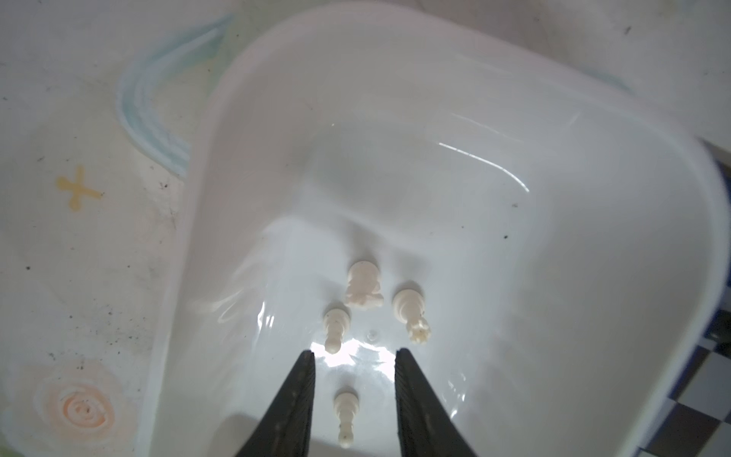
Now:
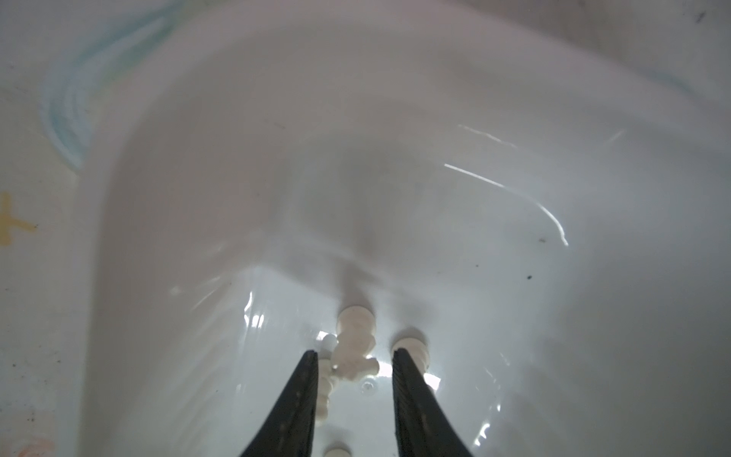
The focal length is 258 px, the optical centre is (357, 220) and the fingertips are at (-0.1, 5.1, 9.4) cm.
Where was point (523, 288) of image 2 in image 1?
[501, 245]
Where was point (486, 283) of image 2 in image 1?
[471, 241]
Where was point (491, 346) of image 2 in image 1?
[476, 295]
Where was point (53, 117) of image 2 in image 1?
[125, 105]
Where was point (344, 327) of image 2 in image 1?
[354, 275]
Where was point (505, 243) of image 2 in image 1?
[486, 207]
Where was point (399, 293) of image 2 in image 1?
[399, 249]
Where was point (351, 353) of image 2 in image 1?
[361, 288]
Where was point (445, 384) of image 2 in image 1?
[439, 328]
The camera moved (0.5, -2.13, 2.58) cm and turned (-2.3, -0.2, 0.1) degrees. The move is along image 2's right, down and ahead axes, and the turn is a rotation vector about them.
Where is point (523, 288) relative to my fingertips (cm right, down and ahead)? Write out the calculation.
In image 1: (501, 245)
Lens distortion: small
With the camera's turn undone = (501, 245) rotated by (2.3, 0.2, -0.1) degrees = (502, 234)
Shift in y = 234 − 288 = -54 px
Pixels from centre = 234 − 220 = 14 px
Depth = (focal length × move down − pixels from centre × move ahead) / shift = (258 × (-2.13) − 14 × 2.58) / (-54) = (-549.54 − 36.12) / (-54) = -585.66 / (-54) = 10.8 cm
Right of the camera ≈ 7.0 cm
Down from the camera ≈ 2.7 cm
From the fingertips = (right, down, depth) − fingertips = (7.0, 2.7, 10.8) − (-0.1, 5.1, 9.4) = (7.1, -2.4, 1.4) cm
Between the fingers? no
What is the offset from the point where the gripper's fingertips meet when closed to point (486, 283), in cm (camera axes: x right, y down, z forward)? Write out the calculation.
In image 1: (471, 241)
Lens distortion: small
With the camera's turn undone = (471, 241) rotated by (2.3, 0.2, -0.1) degrees = (472, 230)
Shift in y = 230 − 283 = -53 px
Pixels from centre = 230 − 220 = 10 px
Depth = (focal length × move down − pixels from centre × move ahead) / shift = (258 × (-2.13) − 10 × 2.58) / (-53) = (-549.54 − 25.8) / (-53) = -575.34 / (-53) = 10.9 cm
Right of the camera ≈ 5.5 cm
Down from the camera ≈ 2.5 cm
From the fingertips = (right, down, depth) − fingertips = (5.5, 2.5, 10.9) − (-0.1, 5.1, 9.4) = (5.6, -2.6, 1.5) cm
Between the fingers? no
